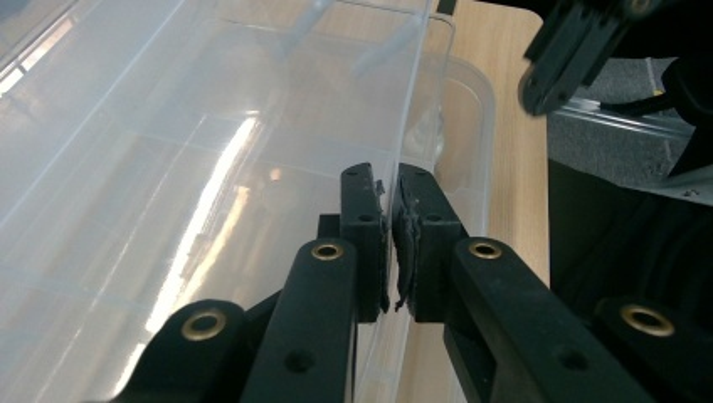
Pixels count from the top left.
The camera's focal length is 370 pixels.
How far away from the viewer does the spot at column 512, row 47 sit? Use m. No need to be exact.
0.40 metres

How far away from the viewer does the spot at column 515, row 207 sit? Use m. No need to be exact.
0.31 metres

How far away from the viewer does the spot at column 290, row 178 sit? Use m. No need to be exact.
0.31 metres

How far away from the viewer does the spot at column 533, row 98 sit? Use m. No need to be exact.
0.15 metres

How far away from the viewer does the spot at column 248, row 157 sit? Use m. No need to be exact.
0.31 metres

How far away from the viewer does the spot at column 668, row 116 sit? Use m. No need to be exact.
1.16 metres

